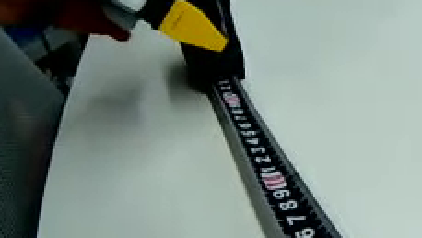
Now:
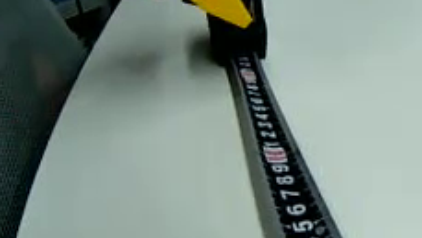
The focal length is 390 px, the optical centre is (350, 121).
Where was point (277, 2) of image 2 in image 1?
[247, 17]
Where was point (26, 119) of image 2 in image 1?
[17, 176]
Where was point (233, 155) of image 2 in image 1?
[230, 186]
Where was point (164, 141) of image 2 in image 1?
[159, 180]
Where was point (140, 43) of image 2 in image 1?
[117, 81]
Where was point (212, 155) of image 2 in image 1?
[210, 189]
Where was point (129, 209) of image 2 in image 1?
out of view
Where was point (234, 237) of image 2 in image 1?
out of view
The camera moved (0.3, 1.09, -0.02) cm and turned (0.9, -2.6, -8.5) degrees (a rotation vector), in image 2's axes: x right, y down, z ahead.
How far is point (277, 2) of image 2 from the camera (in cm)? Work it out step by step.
In image 1: (247, 17)
Lens distortion: too large to triangulate
Depth by eye ≈ 44.2 cm
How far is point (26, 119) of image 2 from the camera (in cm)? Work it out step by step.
In image 1: (17, 176)
Lens distortion: too large to triangulate
Depth by eye ≈ 23.4 cm
